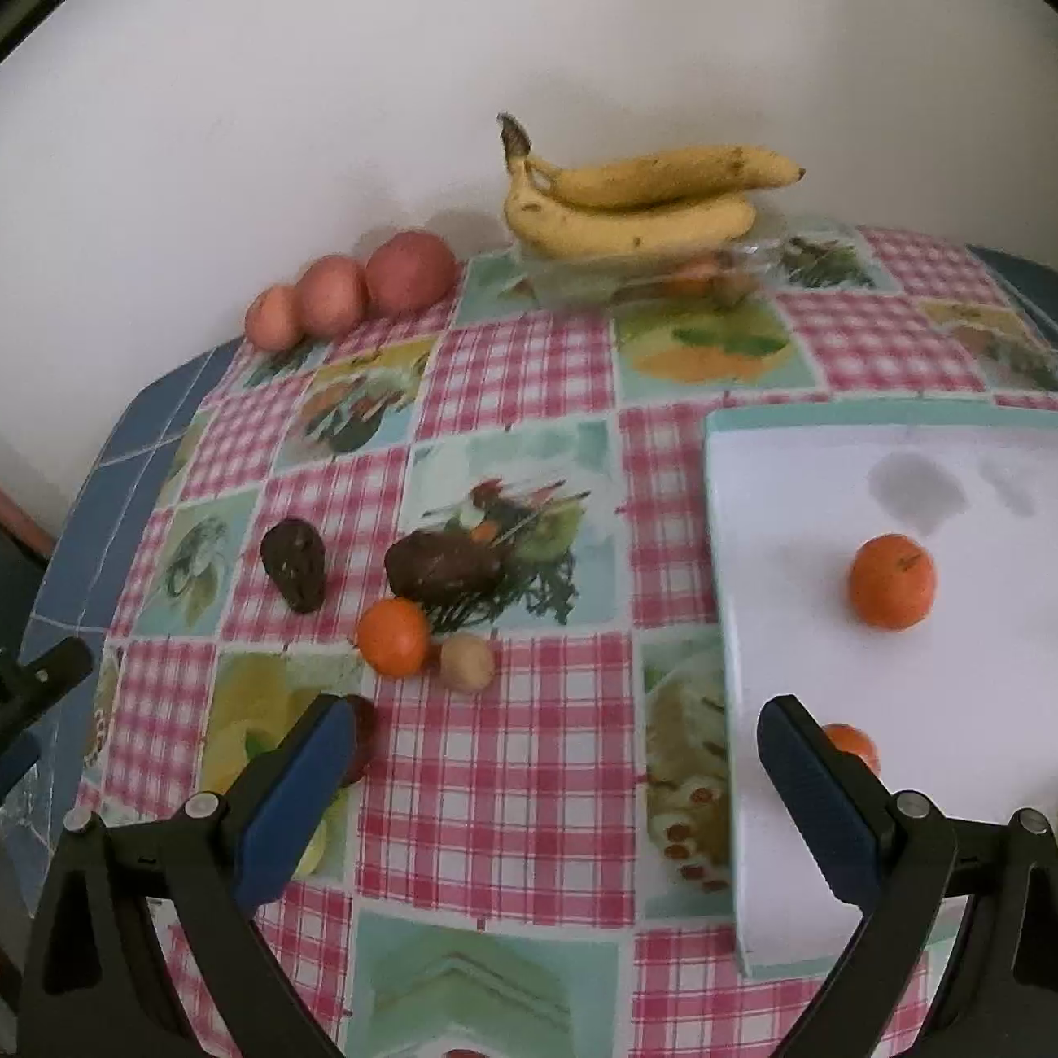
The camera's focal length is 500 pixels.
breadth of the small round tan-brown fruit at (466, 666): 2 centimetres
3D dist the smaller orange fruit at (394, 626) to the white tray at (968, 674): 25 centimetres
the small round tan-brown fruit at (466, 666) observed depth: 19 centimetres
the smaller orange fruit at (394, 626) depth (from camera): 20 centimetres
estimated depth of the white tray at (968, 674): 15 centimetres
